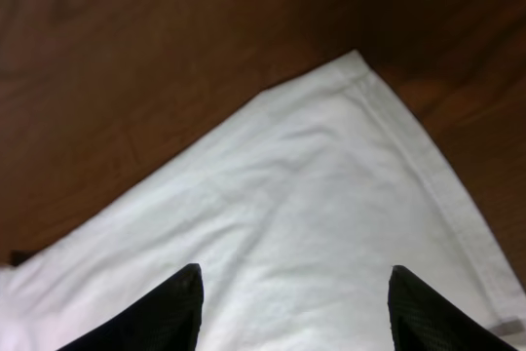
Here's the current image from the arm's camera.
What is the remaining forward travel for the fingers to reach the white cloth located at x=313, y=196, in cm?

13.7 cm

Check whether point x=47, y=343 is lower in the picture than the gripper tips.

Yes

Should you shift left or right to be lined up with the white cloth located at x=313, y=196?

Right

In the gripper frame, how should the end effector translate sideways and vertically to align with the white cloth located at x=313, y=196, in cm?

Right: 1.2 cm / down: 4.2 cm

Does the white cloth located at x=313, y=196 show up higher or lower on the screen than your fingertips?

Higher

